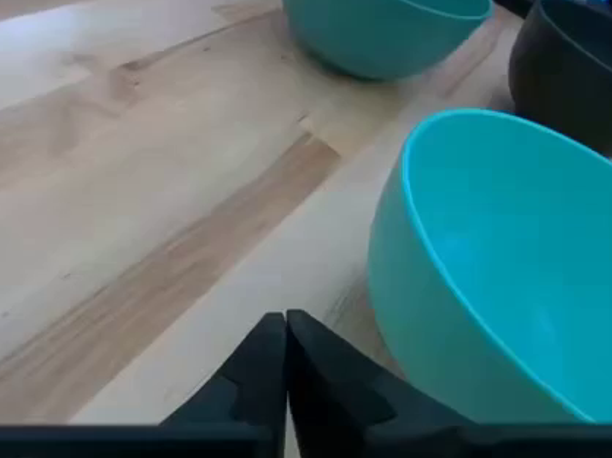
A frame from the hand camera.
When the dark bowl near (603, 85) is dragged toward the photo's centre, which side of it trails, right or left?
right

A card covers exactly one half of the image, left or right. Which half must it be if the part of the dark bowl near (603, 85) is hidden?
right

